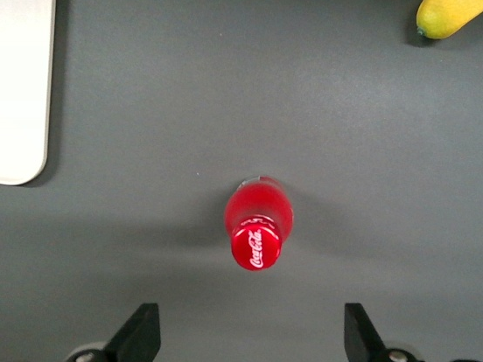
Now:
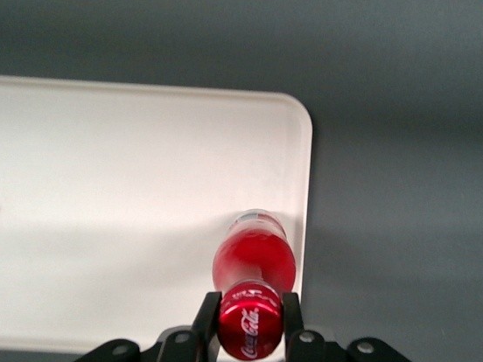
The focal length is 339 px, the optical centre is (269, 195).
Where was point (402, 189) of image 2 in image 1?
[158, 18]
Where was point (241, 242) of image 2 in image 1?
moved
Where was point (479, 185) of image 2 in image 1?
[240, 22]
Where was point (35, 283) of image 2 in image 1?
out of view
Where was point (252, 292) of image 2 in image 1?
moved
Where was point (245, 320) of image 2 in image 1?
moved
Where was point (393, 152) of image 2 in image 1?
out of view
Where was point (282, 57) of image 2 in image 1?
out of view
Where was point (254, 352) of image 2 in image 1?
moved
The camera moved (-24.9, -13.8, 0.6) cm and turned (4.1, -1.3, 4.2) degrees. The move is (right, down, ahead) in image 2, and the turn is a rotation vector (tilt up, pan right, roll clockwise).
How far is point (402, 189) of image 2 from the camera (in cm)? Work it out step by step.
Same point in image 1: (158, 18)
Lens distortion: small
Without the rotation = (158, 18) rotated by (-4.1, 1.3, -4.2) degrees = (159, 57)
Parallax in x = 159 − 402 = -243 px
Pixels from centre = 159 − 269 = -110 px
Depth = (focal length × move right − pixels from centre × move ahead) / parallax = (339 × (-24.9) − (-110) × 0.6) / (-243) = (-8441.1 − (-66)) / (-243) = -8375.1 / (-243) = 34.5 cm
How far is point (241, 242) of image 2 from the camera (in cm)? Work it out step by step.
Same point in image 1: it moved, so can't triangulate
Estimated depth ≈ 18.2 cm
